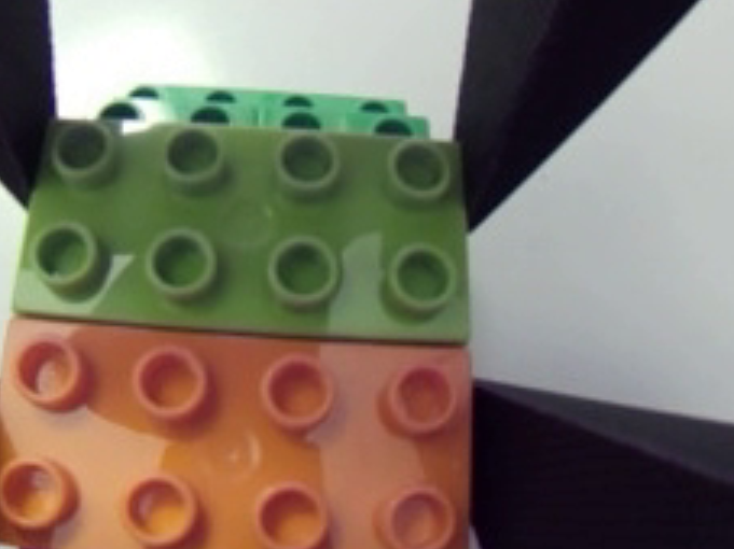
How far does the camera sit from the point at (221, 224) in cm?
9.8
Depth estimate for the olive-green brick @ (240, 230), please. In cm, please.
9.8
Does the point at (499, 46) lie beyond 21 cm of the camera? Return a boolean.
False
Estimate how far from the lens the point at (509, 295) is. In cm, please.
16.6
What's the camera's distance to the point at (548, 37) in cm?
7.5
